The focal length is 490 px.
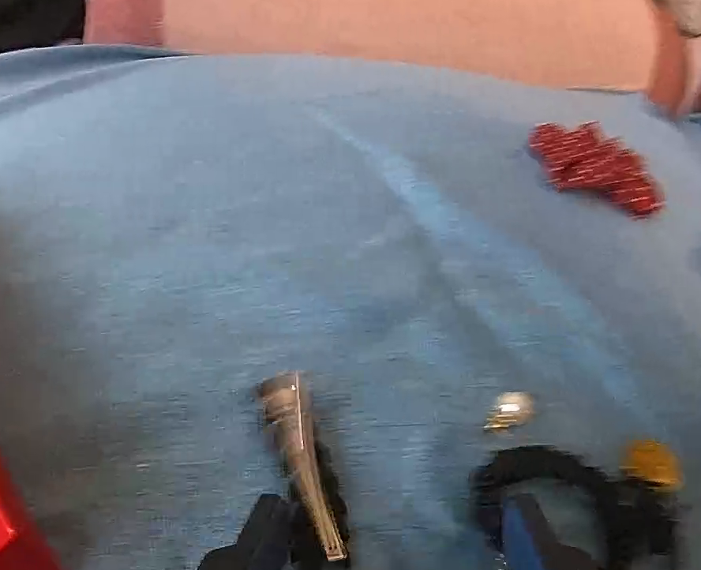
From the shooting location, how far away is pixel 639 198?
286 millimetres

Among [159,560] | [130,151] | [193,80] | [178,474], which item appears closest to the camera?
[159,560]

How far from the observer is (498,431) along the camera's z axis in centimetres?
15.1

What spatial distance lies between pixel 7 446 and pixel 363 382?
0.124 metres

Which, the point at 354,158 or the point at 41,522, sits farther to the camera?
the point at 354,158

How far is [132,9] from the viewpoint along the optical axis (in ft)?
1.419

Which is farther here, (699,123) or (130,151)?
(699,123)

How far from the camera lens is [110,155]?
261mm

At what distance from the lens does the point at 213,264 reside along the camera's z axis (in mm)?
196

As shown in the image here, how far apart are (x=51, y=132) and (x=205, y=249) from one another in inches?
7.68

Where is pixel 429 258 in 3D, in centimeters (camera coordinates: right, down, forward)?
(3.5, -1.2, 21.8)

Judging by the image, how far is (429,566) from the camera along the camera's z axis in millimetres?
112

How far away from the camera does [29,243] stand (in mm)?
196

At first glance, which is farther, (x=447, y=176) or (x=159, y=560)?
(x=447, y=176)

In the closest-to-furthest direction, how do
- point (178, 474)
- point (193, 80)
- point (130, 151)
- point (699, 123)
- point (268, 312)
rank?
point (178, 474) < point (268, 312) < point (130, 151) < point (193, 80) < point (699, 123)

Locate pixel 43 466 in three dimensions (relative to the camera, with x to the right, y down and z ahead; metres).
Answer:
(-0.096, 0.049, 0.120)

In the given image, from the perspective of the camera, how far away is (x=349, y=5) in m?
0.471

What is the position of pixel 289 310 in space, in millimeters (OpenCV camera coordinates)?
(-23, 9, 181)

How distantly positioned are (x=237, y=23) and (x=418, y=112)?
0.824 feet

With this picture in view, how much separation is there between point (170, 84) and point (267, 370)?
12.13 inches

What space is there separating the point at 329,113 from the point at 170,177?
13.1 cm

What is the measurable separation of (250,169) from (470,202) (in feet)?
0.397

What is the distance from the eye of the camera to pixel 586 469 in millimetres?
139
